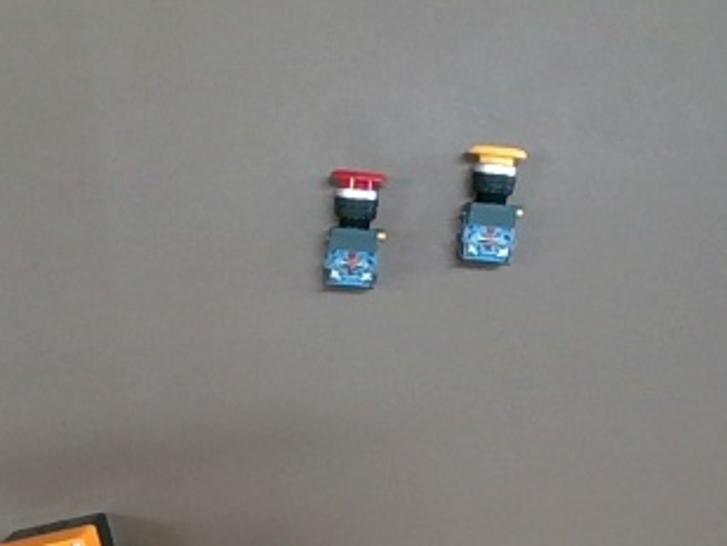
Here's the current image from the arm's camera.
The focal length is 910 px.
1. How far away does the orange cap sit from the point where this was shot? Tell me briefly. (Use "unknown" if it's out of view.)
Estimated at 61.6 cm.
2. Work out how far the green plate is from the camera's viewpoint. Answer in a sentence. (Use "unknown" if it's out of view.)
unknown
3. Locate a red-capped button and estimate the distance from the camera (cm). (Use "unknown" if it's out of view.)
column 351, row 231, 61.4 cm
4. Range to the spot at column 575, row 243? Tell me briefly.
Depth: 64.5 cm.
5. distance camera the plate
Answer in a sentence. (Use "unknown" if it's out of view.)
unknown
